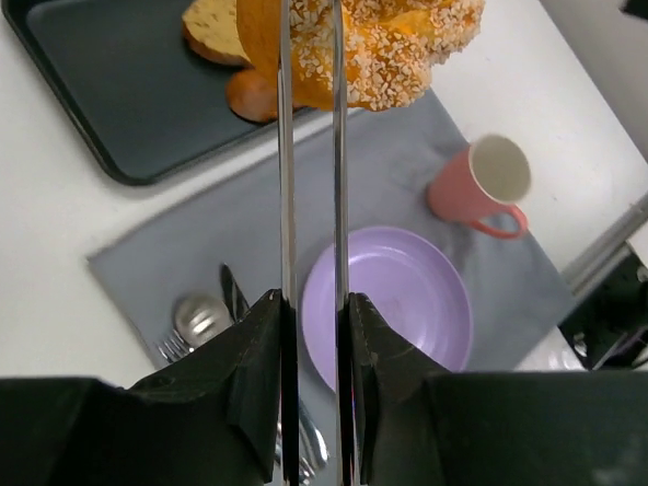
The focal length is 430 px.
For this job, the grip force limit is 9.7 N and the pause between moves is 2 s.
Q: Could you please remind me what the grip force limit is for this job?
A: 9.7 N
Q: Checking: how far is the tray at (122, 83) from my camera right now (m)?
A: 0.452 meters
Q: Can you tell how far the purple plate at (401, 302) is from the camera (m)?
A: 0.479 meters
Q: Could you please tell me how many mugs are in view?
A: There is one mug in view.
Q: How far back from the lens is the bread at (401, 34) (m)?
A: 0.202 meters
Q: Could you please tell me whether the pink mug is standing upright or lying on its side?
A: The pink mug is standing upright.
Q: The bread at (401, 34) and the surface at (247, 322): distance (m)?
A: 0.160 meters
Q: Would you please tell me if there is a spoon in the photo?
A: Yes, there is a spoon in the photo.
